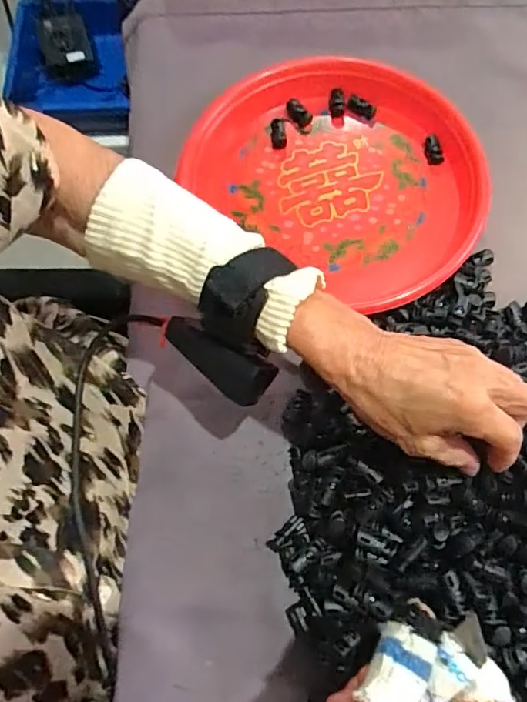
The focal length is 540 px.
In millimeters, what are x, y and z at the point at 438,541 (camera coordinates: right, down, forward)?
(112, 120, 323)

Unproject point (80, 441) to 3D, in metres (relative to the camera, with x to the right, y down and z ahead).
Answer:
(-0.118, 0.062, 0.393)

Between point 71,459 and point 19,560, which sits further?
point 71,459

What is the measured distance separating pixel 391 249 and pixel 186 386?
202 millimetres

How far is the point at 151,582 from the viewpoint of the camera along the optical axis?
0.376 meters

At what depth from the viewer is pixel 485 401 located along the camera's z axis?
276 mm

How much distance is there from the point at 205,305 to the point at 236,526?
0.547 ft

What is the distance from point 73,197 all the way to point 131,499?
203mm

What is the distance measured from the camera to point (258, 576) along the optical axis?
0.373m

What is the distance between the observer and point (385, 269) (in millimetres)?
470

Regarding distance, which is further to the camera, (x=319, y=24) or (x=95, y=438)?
(x=319, y=24)

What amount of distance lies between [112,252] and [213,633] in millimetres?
250

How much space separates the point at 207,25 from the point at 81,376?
1.298 ft

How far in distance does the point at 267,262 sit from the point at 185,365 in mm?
149

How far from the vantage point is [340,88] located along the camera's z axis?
1.655 ft

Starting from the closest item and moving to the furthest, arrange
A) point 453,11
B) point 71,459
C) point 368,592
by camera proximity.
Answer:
1. point 368,592
2. point 71,459
3. point 453,11

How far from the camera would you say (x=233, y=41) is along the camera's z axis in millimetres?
564

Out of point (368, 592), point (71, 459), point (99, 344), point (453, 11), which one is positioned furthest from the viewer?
point (453, 11)

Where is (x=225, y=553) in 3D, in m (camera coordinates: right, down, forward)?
(-0.021, 0.141, 0.382)

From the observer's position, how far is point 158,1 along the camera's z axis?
58.8 cm

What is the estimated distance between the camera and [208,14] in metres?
0.580

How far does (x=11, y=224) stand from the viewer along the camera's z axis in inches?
11.99
